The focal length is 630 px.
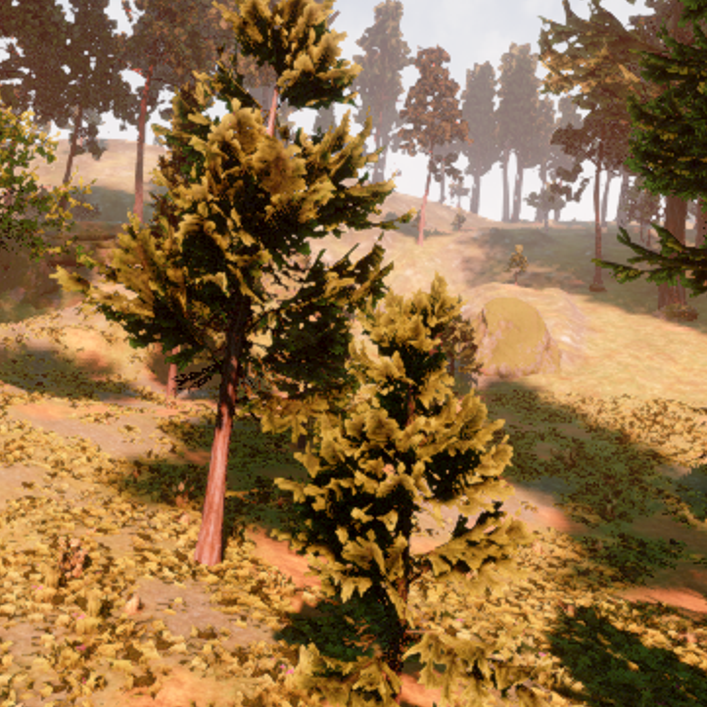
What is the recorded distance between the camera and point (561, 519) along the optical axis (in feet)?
79.2

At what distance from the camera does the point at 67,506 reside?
16168 mm

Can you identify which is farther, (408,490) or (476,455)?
(476,455)

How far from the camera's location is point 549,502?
25.2m

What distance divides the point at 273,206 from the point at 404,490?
795 cm

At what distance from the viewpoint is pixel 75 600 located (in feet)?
40.7

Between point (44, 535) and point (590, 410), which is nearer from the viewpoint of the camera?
point (44, 535)

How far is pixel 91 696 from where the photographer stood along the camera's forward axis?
993 centimetres

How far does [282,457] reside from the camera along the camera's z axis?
77.0ft

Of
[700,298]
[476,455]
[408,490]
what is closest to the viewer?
[408,490]

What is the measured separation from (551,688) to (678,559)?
1194cm

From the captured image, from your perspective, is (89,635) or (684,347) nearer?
(89,635)

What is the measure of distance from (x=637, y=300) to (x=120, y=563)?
53.7 metres

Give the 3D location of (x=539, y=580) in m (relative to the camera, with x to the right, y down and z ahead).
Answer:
(4.94, 6.02, 19.01)

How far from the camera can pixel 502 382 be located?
40.3m

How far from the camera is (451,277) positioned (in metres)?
71.8

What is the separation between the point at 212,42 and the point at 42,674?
210 ft

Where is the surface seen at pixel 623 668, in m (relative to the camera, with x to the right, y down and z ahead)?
(4.97, 5.78, 13.50)

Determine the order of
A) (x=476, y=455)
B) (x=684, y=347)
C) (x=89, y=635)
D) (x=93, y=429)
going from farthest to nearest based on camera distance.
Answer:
(x=684, y=347)
(x=93, y=429)
(x=89, y=635)
(x=476, y=455)

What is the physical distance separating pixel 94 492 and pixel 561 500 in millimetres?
16921

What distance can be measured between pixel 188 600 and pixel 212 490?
2578 mm

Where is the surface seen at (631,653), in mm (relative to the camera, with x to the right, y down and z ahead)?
(5606, 6001, 14754)

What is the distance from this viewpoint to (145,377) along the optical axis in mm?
33898
